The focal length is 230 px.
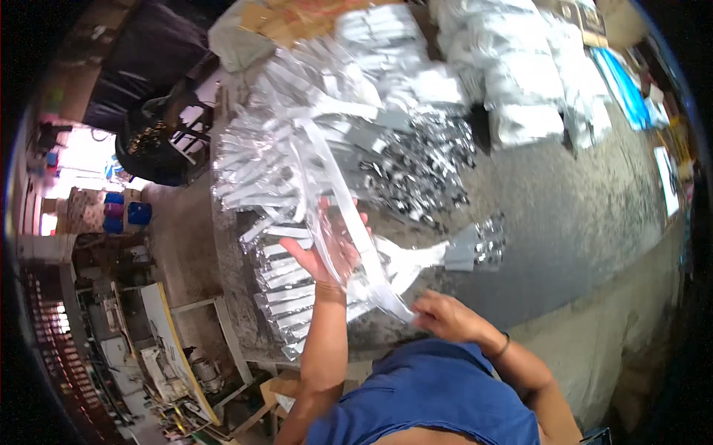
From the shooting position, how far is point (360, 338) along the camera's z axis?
57.4cm

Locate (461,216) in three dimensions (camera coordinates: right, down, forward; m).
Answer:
(0.259, -0.024, 0.534)

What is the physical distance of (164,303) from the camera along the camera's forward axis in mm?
932

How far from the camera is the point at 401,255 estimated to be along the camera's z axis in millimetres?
522

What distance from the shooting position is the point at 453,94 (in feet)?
1.56

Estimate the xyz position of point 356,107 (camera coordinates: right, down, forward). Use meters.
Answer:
(-0.005, -0.259, 0.447)

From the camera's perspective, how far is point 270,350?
2.081 ft

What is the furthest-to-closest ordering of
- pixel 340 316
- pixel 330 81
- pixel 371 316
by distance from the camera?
pixel 371 316 > pixel 330 81 > pixel 340 316

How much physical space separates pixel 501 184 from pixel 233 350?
186.2 cm

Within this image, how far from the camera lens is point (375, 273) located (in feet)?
1.21

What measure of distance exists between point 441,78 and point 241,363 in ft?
6.60

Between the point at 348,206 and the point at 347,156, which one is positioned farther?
the point at 347,156

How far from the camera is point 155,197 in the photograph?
203.4cm

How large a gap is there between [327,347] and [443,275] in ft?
1.08

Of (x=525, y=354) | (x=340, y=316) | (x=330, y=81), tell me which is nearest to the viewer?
(x=525, y=354)

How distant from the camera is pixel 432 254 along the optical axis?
526mm

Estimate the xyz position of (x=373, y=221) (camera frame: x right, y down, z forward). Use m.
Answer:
(0.038, -0.013, 0.599)

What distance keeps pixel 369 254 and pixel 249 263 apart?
493 mm

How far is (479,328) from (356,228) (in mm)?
262

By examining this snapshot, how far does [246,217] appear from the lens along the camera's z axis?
27.69 inches

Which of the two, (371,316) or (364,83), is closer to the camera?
(364,83)

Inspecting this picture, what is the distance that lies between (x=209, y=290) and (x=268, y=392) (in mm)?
1282
